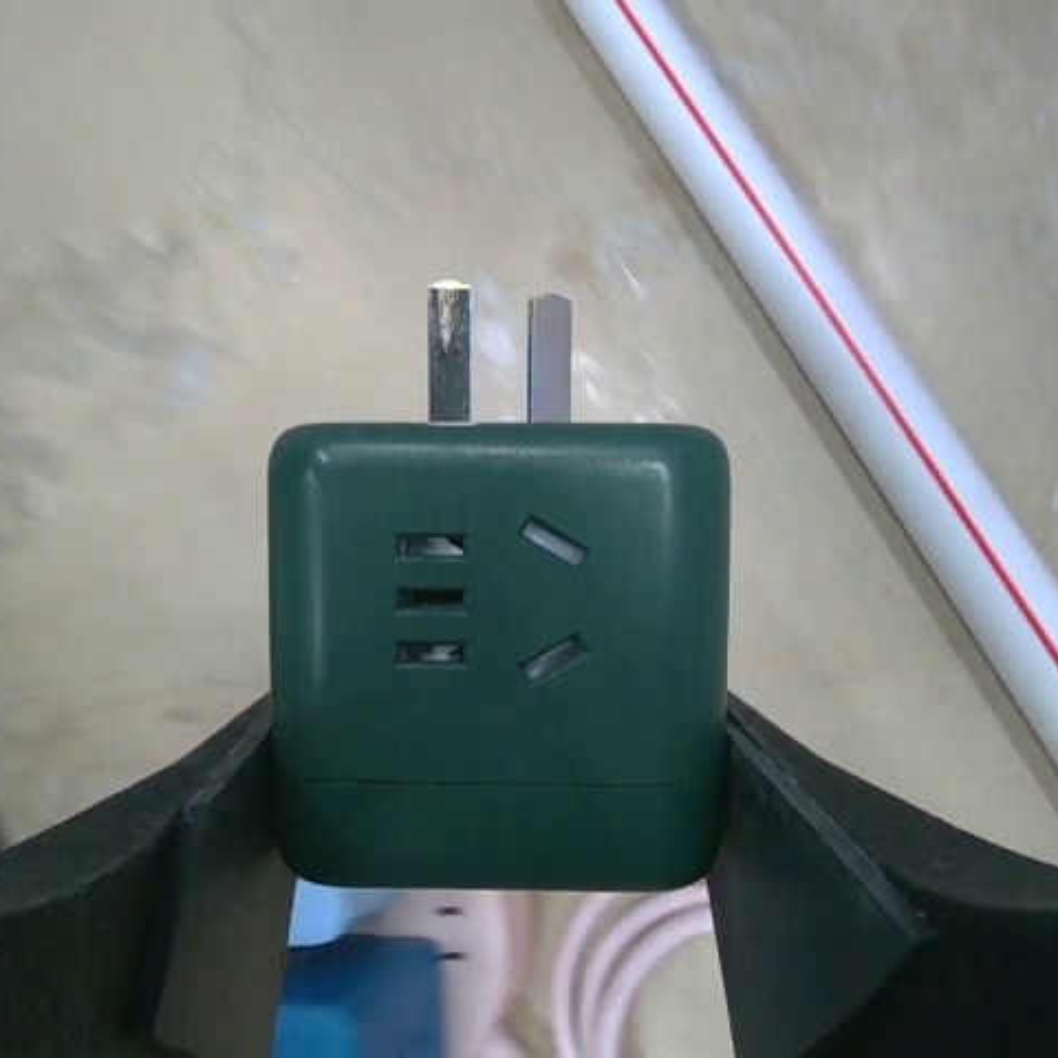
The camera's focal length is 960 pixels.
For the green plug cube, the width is 5.5 cm.
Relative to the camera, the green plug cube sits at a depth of 11.3 cm.
